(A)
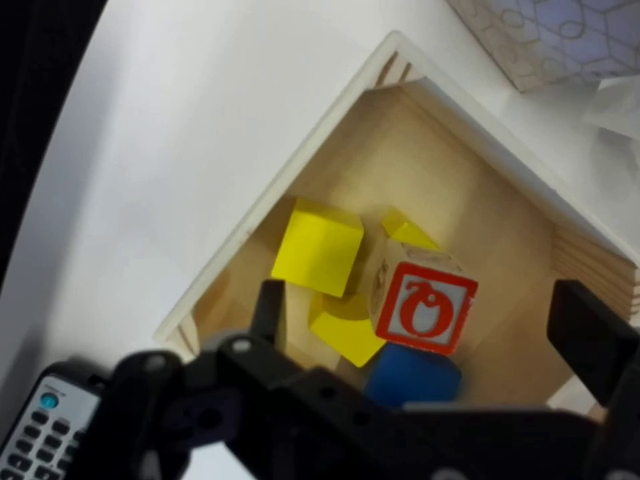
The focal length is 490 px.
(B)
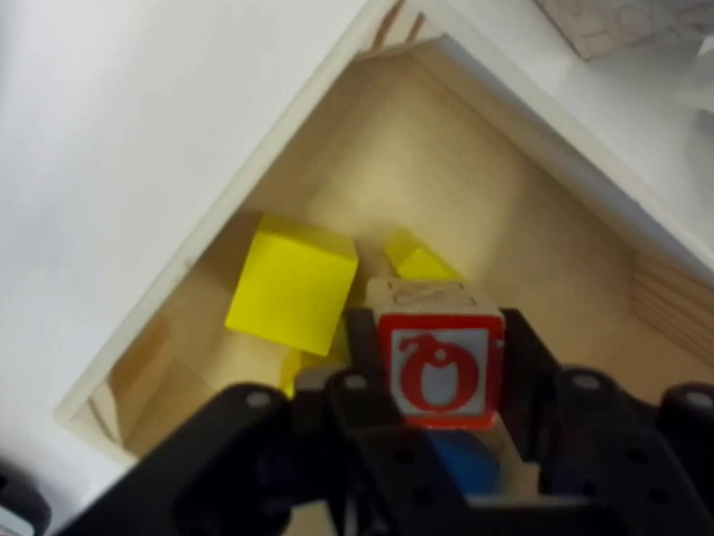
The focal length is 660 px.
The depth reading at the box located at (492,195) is 8.1 inches.
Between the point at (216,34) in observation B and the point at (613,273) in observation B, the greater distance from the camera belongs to the point at (613,273) in observation B.
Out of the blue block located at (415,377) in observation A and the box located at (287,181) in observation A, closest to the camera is the box.
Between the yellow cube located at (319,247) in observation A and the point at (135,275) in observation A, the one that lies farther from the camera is the point at (135,275) in observation A.
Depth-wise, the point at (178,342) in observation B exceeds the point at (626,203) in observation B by 1.5 inches.
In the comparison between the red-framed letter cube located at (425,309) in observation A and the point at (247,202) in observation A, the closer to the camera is the red-framed letter cube located at (425,309) in observation A.
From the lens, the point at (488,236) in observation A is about 8.7 inches away.
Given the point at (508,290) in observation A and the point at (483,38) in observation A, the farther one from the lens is the point at (508,290) in observation A.
